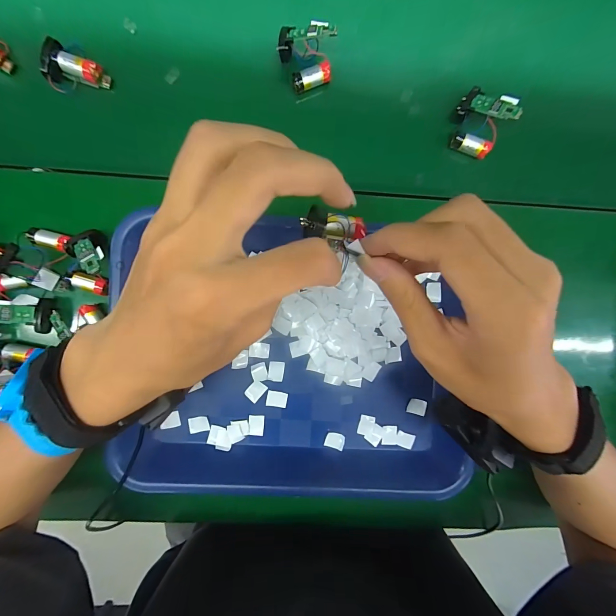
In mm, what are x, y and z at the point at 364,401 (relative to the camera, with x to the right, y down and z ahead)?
(58, 95, 302)

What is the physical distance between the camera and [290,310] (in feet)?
0.954

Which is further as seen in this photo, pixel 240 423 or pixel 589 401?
pixel 240 423

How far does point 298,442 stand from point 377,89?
36.4 cm

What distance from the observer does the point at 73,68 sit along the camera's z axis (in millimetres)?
261

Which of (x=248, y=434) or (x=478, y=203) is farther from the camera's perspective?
(x=248, y=434)

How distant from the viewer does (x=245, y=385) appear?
294 mm

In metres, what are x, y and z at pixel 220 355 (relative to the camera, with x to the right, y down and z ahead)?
(-0.042, 0.023, 0.142)

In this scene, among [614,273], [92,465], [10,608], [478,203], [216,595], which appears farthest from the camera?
[614,273]

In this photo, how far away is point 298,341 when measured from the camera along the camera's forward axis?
295 millimetres

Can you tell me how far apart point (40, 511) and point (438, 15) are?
59.3 centimetres

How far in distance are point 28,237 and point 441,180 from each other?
15.64 inches

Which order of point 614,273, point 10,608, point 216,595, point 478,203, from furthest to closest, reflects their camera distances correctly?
point 614,273 > point 216,595 > point 10,608 > point 478,203

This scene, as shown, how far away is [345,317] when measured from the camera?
0.963 ft

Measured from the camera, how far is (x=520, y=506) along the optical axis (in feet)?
1.047

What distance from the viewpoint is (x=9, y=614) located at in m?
0.169

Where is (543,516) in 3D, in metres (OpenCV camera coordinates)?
(0.241, 0.214, 0.303)

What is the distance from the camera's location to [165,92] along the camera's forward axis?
0.286m

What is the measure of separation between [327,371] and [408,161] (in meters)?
0.228

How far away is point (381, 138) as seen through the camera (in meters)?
0.302

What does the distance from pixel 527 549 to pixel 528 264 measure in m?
0.498

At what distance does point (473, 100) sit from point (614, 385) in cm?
33.2
